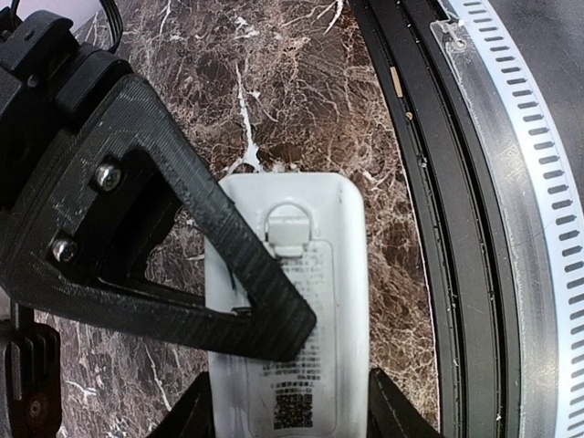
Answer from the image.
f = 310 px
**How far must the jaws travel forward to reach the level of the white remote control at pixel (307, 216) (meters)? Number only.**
0.015

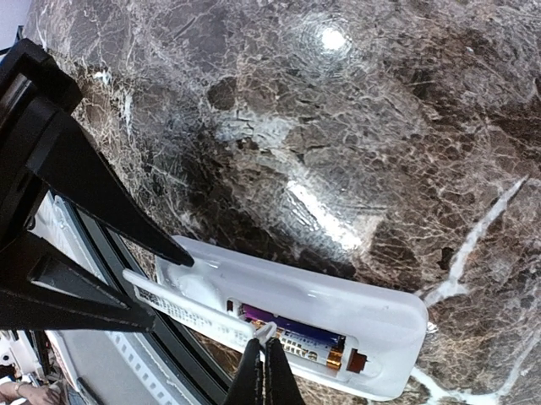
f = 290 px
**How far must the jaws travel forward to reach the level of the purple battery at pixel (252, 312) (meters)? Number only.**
0.020

